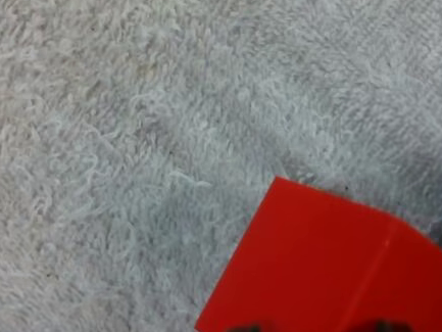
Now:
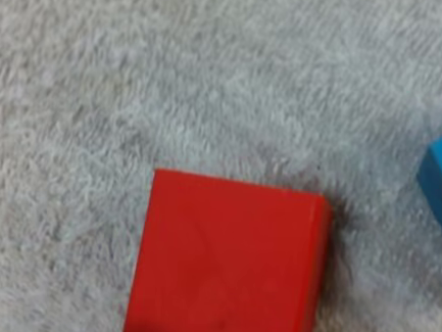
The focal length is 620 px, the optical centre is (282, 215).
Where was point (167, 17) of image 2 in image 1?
[206, 4]
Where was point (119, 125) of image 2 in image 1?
[138, 109]
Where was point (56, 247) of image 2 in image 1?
[47, 228]
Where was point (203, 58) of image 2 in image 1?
[238, 53]
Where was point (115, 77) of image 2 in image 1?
[140, 57]
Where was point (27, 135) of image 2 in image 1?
[33, 102]
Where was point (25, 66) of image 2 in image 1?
[42, 28]
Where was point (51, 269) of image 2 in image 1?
[38, 251]
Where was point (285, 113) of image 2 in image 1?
[318, 126]
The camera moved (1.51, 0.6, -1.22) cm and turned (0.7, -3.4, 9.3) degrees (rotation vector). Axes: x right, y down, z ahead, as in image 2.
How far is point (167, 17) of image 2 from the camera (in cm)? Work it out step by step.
In image 1: (206, 4)
Lens distortion: small
With the camera's turn undone = (206, 4) rotated by (-0.7, 3.4, -9.3) degrees = (211, 26)
Parallax in x = 211 - 167 = 44 px
Pixels from centre = 211 - 282 = -71 px
Depth = (focal length · move right - pixels from centre · move ahead) / parallax = (620 · 1.51 - (-71) · (-1.22)) / 44 = (936.2 - 86.62) / 44 = 849.58 / 44 = 19.3 cm
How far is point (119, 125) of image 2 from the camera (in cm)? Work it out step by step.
In image 1: (138, 109)
Lens distortion: small
With the camera's turn undone = (138, 109) rotated by (-0.7, 3.4, -9.3) degrees = (162, 139)
Parallax in x = 162 - 119 = 43 px
Pixels from centre = 162 - 282 = -120 px
Depth = (focal length · move right - pixels from centre · move ahead) / parallax = (620 · 1.51 - (-120) · (-1.22)) / 43 = (936.2 - 146.4) / 43 = 789.8 / 43 = 18.4 cm
